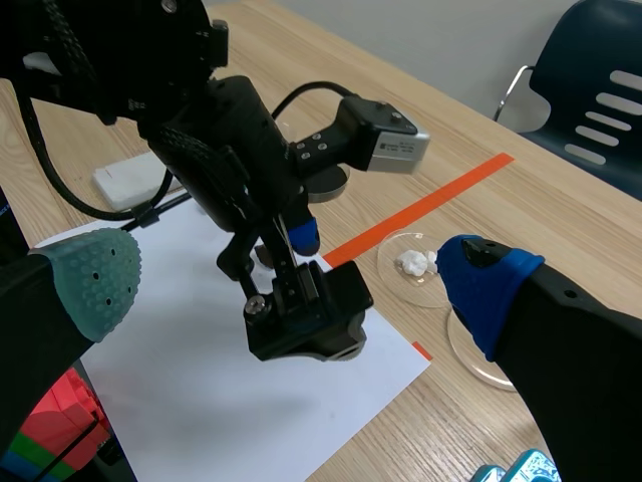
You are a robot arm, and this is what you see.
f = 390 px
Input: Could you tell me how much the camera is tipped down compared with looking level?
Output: Around 48 degrees
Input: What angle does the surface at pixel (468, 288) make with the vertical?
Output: Around 2 degrees
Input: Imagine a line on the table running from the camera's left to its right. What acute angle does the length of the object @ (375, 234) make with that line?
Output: Around 39 degrees
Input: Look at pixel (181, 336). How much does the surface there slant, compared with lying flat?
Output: Around 0 degrees
